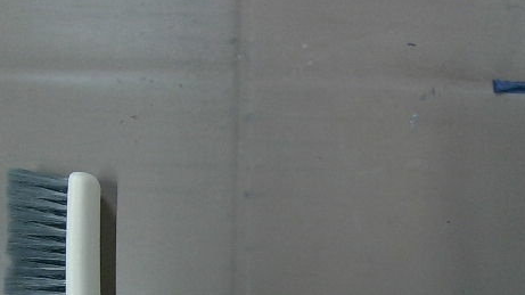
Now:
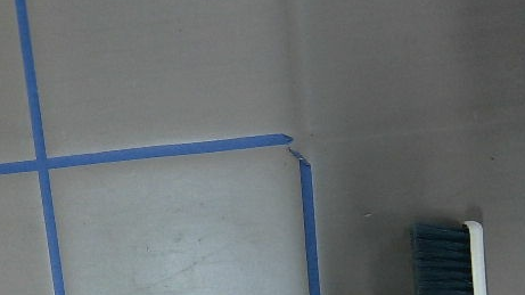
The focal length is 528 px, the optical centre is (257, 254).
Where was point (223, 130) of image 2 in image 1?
out of view
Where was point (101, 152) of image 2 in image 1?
out of view
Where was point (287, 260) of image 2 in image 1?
out of view
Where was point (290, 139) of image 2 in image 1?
out of view
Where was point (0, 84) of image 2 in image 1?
out of view
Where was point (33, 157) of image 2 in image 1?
out of view
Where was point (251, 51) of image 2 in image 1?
out of view
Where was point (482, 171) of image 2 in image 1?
[122, 130]
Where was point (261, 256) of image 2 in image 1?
out of view
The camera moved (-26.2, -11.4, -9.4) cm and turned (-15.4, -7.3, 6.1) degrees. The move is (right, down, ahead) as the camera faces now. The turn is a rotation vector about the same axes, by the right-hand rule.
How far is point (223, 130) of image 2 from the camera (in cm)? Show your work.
Same point in image 1: out of view, so can't triangulate
Estimated depth ~ 47.1 cm
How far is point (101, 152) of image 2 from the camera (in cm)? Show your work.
Same point in image 1: out of view, so can't triangulate
Estimated depth ~ 48.1 cm
